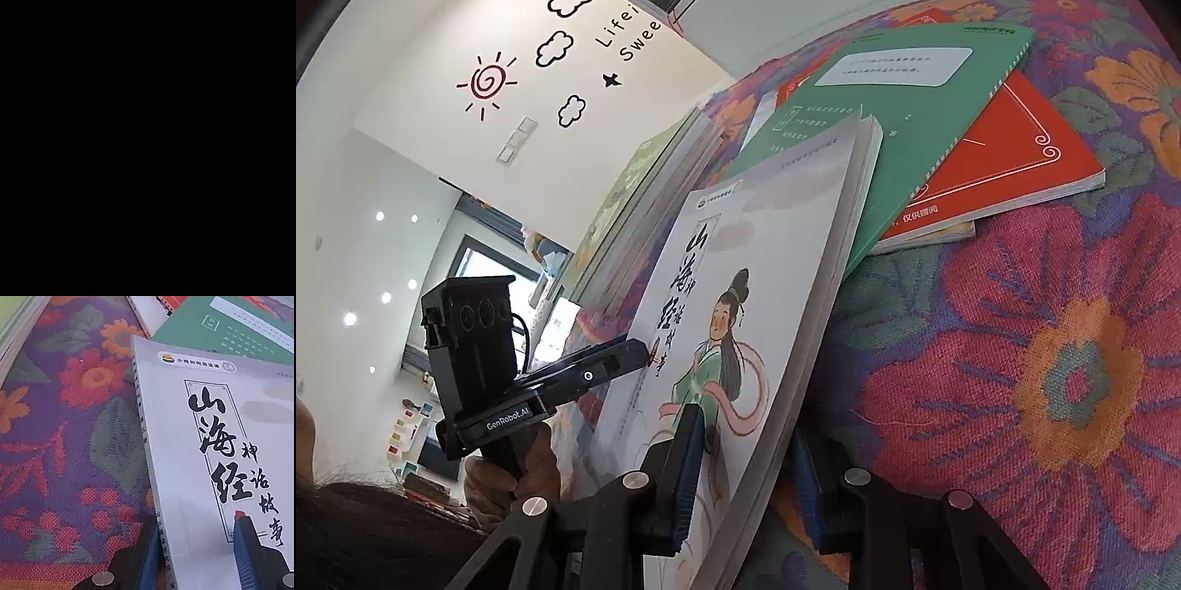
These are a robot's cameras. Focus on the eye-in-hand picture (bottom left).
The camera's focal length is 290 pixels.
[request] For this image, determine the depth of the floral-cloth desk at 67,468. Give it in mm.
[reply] 125 millimeters.
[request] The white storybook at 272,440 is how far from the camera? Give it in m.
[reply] 0.158 meters.
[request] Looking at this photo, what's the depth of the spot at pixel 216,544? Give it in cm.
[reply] 11.6 centimeters.
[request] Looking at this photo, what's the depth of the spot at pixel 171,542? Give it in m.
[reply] 0.112 meters.
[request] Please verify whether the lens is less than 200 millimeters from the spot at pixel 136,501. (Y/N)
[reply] Y.
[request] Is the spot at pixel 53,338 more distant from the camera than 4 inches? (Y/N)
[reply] Y.
